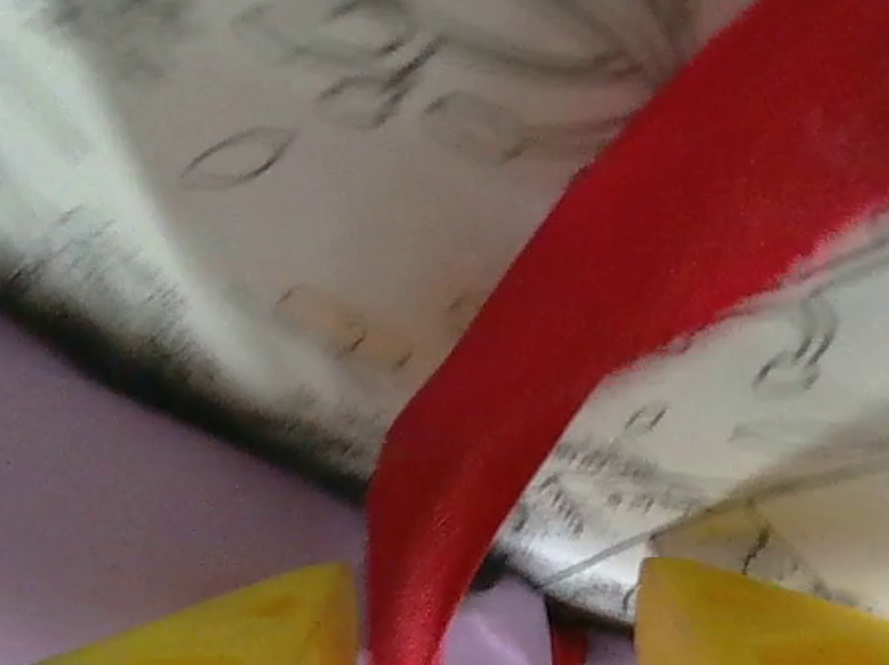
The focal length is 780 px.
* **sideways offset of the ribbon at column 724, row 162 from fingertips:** Right by 1 centimeter
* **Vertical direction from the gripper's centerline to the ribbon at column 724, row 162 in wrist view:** Up
